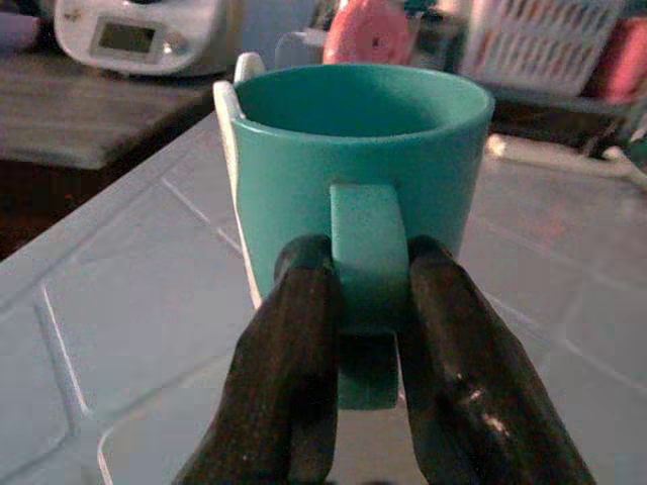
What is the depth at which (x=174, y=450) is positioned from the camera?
140 mm

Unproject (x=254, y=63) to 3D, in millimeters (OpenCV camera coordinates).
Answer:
(-25, -65, 152)

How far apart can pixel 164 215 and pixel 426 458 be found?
0.263m

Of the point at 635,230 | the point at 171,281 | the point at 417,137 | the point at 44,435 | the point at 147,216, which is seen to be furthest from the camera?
the point at 635,230

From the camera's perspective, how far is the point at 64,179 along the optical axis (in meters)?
0.393

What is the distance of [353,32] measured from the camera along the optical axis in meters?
0.570

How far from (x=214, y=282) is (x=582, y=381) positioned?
19.4 cm

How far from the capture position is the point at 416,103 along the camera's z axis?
0.518 ft

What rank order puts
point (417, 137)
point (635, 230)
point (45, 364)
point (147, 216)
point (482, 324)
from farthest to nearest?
point (635, 230)
point (147, 216)
point (45, 364)
point (417, 137)
point (482, 324)

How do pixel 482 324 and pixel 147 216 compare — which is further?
pixel 147 216

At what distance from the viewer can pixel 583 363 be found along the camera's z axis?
0.677ft

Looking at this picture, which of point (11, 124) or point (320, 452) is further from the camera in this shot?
point (11, 124)

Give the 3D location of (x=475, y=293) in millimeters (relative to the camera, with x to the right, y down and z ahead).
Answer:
(26, 10, 70)

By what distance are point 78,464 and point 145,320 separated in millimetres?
71

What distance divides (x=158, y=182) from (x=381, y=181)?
0.297 meters

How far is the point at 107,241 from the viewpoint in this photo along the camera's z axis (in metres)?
0.253

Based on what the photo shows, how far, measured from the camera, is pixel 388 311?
77 millimetres

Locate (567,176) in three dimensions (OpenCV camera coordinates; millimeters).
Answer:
(322, -79, 529)

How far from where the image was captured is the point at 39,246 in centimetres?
24.0

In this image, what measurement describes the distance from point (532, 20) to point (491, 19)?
0.202ft

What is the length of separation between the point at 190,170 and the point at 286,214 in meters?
0.304

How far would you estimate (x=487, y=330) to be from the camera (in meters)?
0.063

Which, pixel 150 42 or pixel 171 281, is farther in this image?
pixel 150 42
